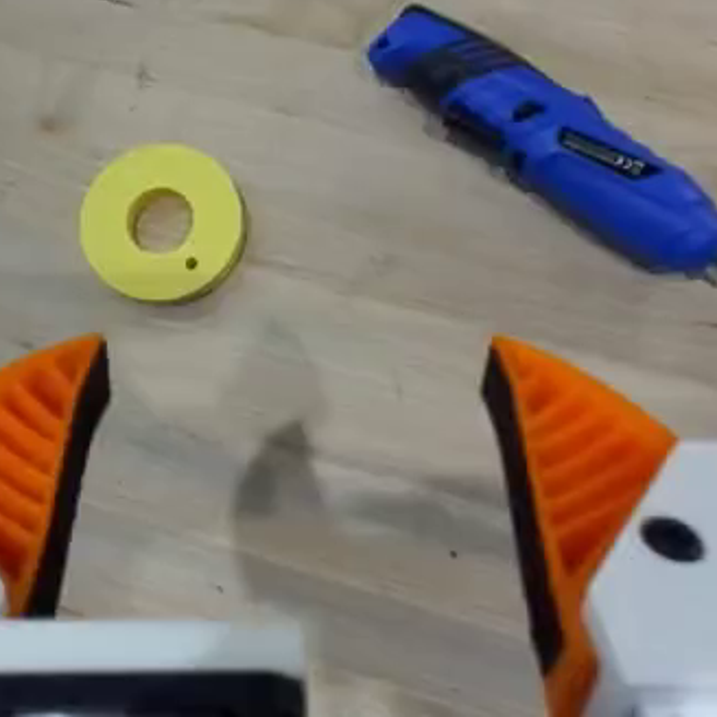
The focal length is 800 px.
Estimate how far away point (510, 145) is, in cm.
41.0
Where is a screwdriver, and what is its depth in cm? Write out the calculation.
Position in the image: (549, 138)
Opposite edges: (537, 196), (600, 113)
Size in pixels = √((600 - 537)² + (196 - 113)²) = 104 px
Physical size ≈ 5.0 cm
Depth = focal length · physical size / size in pixels = 800 · 5.0 / 104 = 38.5 cm
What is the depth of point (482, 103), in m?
0.411
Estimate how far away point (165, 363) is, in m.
0.433
